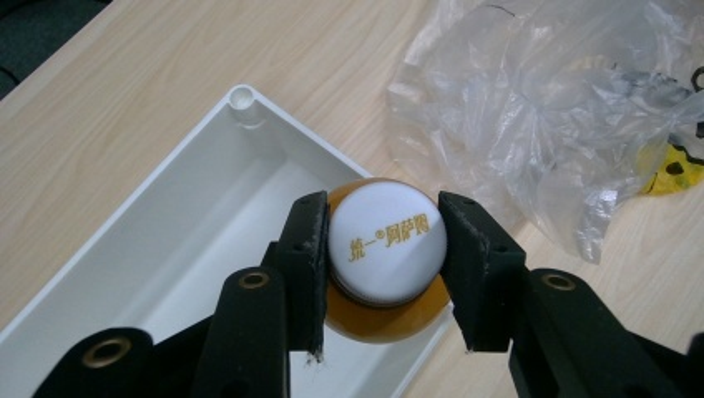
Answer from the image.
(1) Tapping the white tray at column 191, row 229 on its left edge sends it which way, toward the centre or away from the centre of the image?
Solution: toward the centre
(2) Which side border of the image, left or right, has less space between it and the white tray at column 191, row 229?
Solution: left
